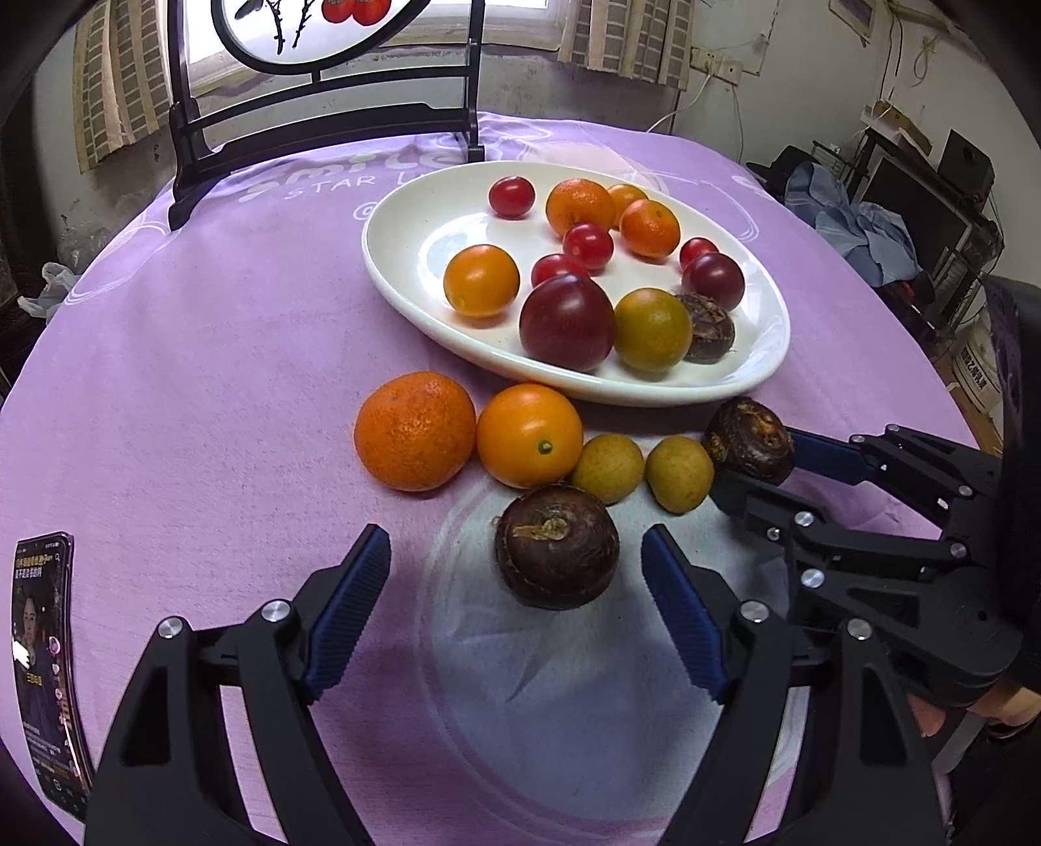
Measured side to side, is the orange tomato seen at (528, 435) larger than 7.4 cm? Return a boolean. false
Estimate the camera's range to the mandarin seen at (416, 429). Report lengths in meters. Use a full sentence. The mandarin seen at (416, 429) lies at roughly 0.12 m from the camera.
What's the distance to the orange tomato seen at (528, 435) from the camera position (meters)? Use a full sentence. The depth of the orange tomato seen at (528, 435) is 0.13 m.
